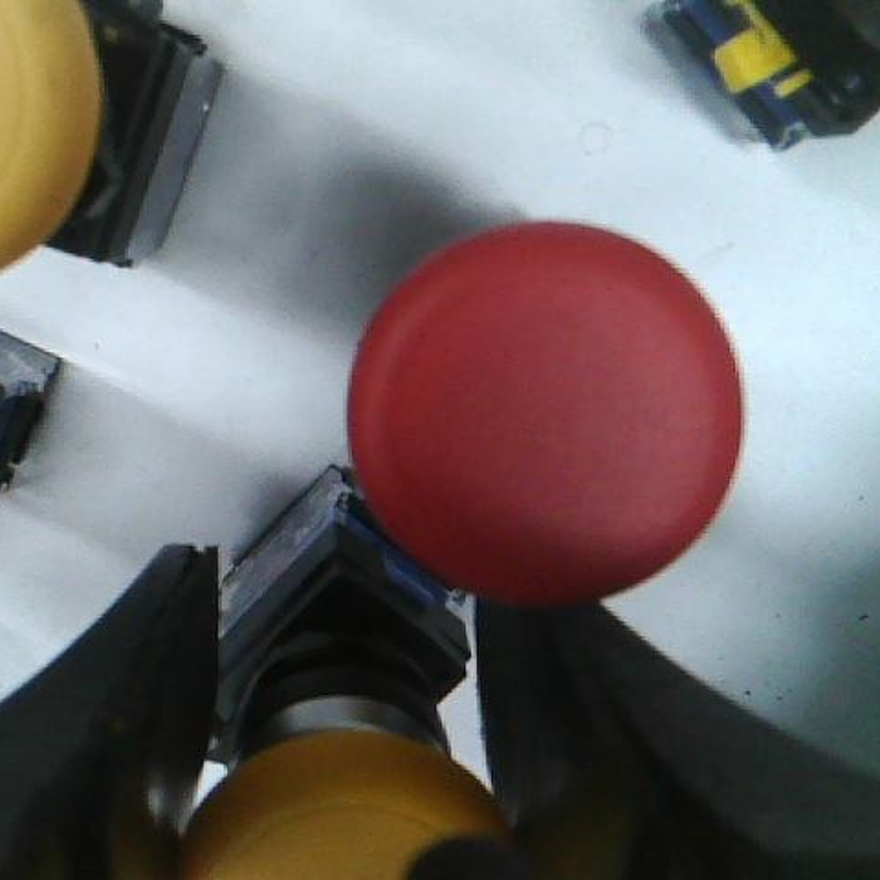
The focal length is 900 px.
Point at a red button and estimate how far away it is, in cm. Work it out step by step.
Location: (545, 413)
Edges: (349, 414), (741, 414)
Size in pixels = 741 - 349 = 392 px
Actual size ~ 3.9 cm
Distance from the camera = focal length * actual size / size in pixels = 900 * 3.9 / 392 = 9.0 cm
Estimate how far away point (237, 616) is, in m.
0.14
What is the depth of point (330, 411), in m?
0.17
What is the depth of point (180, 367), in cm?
16.5
